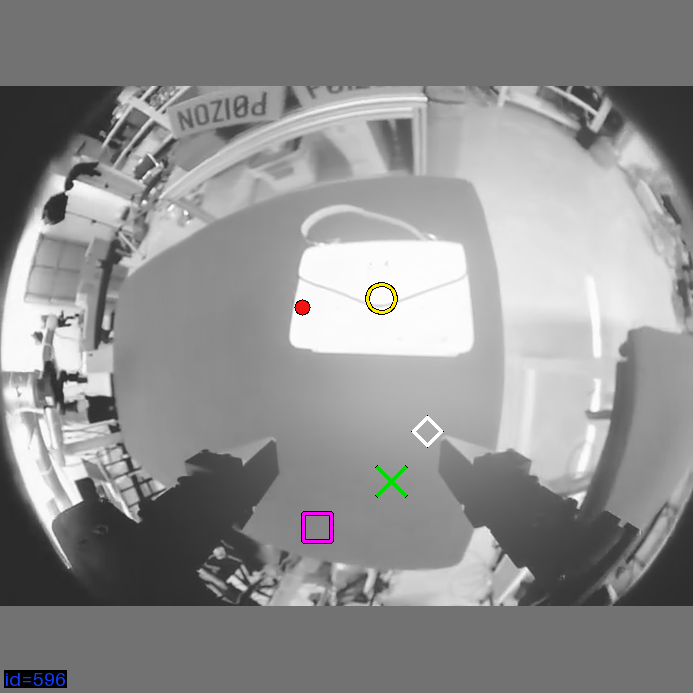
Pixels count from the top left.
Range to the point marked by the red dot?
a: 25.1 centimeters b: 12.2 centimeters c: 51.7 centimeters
a: 25.1 centimeters

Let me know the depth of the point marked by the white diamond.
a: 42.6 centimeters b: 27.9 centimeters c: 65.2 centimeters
b: 27.9 centimeters

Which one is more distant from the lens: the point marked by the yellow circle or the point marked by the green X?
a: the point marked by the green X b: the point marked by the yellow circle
a: the point marked by the green X

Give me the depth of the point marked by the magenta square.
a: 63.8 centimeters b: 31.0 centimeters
b: 31.0 centimeters

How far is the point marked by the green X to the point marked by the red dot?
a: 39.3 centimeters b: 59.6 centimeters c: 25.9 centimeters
c: 25.9 centimeters

